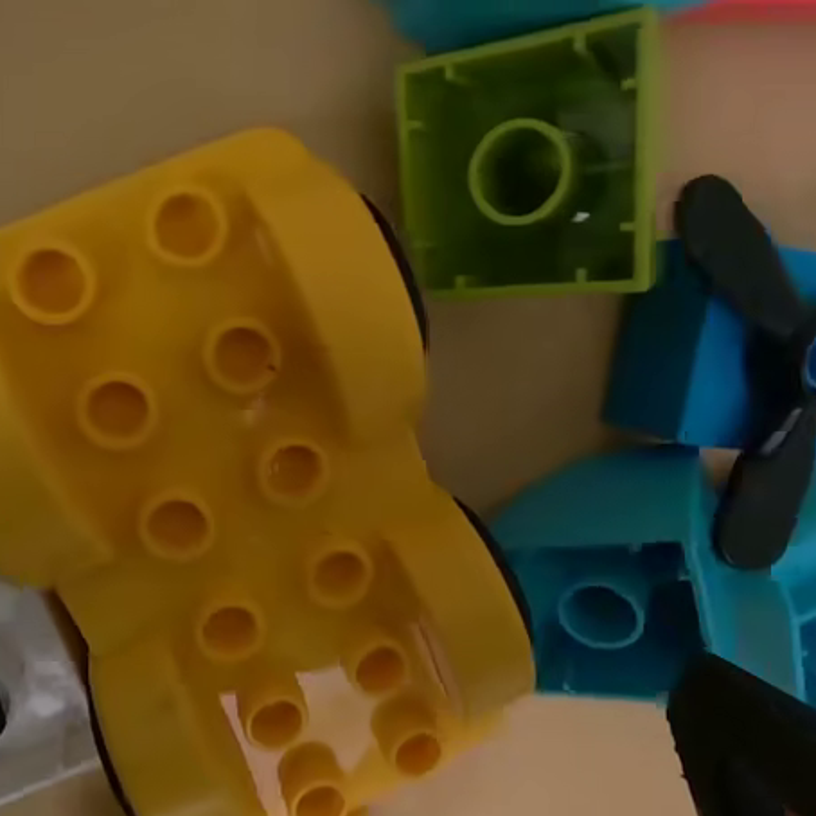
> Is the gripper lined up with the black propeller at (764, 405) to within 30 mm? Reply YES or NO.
NO
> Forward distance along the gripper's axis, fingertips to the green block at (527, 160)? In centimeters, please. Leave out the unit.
3.3
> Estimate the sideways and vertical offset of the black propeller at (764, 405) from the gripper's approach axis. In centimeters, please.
right by 6.9 and up by 2.9
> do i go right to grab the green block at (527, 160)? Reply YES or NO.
YES
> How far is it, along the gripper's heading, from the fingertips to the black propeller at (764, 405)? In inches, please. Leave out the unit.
1.2
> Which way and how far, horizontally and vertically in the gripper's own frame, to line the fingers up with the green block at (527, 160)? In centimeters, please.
right by 2.7 and up by 6.5
